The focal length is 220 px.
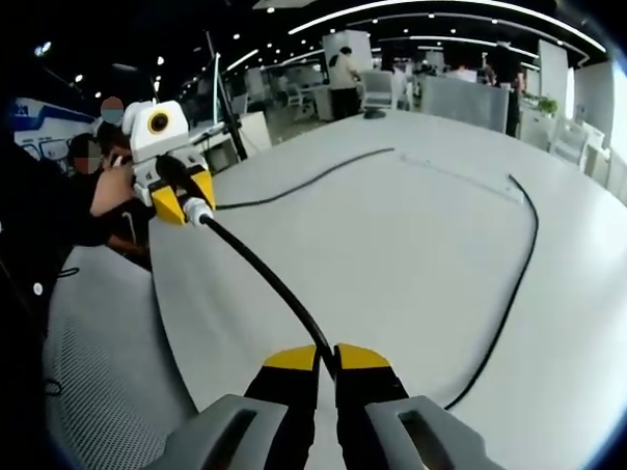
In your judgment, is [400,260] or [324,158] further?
[324,158]

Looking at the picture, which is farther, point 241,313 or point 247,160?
point 247,160

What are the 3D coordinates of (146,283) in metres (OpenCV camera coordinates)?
(-0.310, 0.088, 0.315)

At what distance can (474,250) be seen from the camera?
0.236 meters

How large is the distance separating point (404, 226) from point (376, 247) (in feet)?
0.197

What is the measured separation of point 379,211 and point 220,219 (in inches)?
11.99

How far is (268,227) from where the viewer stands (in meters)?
0.362

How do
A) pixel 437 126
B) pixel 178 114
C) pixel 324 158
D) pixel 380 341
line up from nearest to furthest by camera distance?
pixel 380 341 → pixel 178 114 → pixel 324 158 → pixel 437 126

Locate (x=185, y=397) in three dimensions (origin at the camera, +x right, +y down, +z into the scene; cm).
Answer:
(-15.1, 18.8, 17.0)

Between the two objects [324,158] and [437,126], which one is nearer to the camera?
[324,158]

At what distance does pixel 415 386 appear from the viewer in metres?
0.143

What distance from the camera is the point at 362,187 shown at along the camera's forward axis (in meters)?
0.401

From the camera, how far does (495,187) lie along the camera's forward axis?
1.076ft

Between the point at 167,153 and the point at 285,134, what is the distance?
374.1 cm

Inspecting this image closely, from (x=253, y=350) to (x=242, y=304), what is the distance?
6.5 centimetres

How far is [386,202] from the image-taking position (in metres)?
0.350

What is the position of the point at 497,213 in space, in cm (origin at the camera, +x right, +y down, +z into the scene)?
(31.2, -3.9, 27.5)

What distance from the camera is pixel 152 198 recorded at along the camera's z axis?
6.76 inches

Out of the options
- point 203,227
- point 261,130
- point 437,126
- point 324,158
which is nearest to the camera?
point 203,227

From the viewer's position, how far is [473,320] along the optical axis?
6.74 inches

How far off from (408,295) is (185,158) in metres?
0.292

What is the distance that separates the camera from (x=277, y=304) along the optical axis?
0.244 m

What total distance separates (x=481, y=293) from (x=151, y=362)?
0.415 metres
